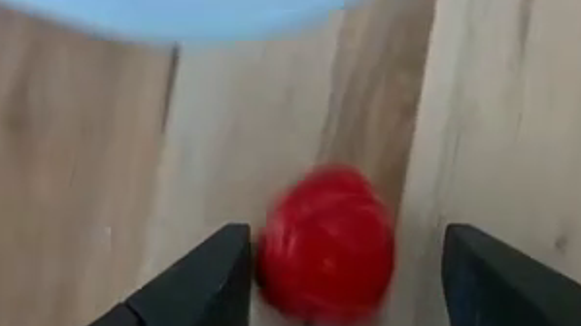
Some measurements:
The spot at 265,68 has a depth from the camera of 114 millimeters.
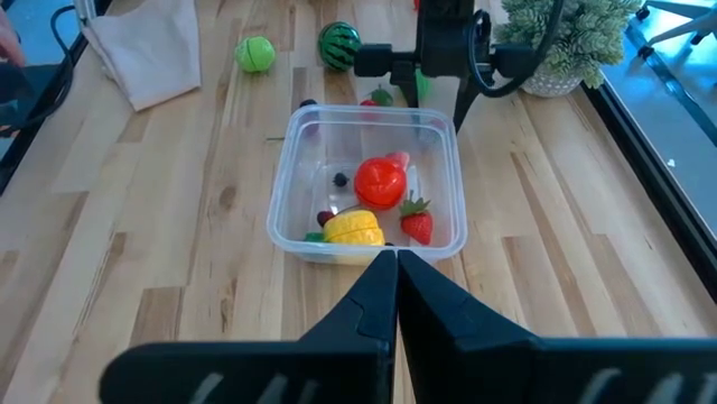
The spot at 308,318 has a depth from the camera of 327 millimeters.
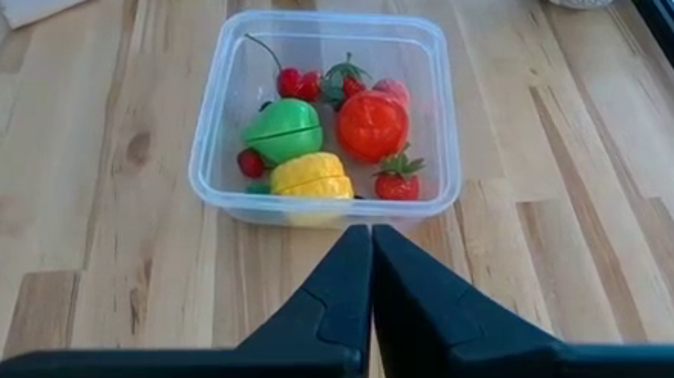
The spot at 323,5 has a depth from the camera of 480 millimeters.
